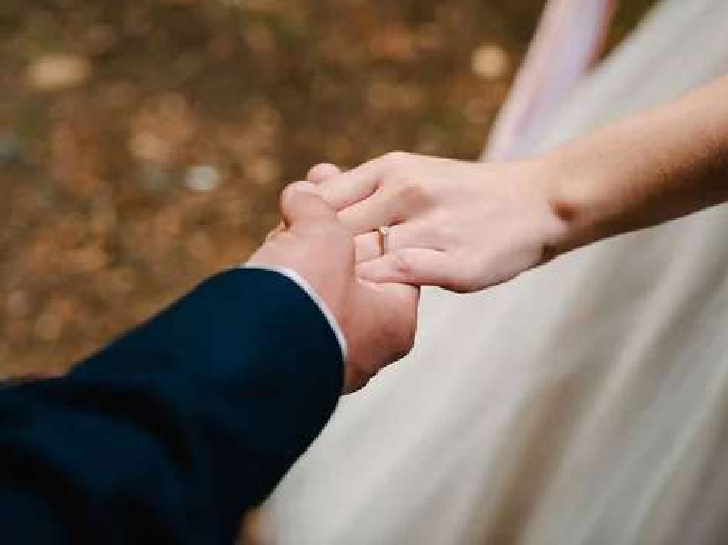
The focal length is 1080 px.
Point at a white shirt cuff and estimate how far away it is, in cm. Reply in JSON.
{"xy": [315, 299], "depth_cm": 55.6}
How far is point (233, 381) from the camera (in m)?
0.51
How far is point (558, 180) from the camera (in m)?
0.73
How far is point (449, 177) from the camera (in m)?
0.73
